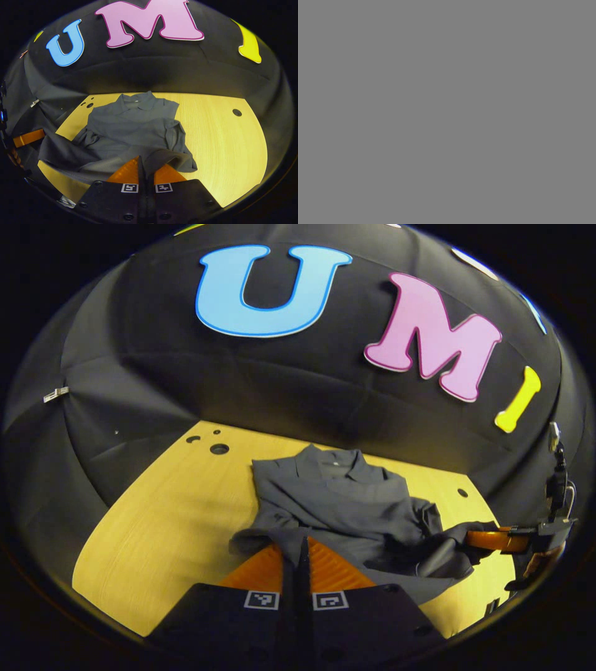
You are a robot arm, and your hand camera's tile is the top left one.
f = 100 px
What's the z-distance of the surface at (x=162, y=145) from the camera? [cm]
Maybe 27.3 cm.
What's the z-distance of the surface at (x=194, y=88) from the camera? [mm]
Maybe 456 mm.
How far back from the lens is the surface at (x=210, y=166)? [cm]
20.8 cm or so.
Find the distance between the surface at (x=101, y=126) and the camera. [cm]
34.9 cm or so.
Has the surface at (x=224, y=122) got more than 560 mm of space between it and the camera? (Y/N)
N
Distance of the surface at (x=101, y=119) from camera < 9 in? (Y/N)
N
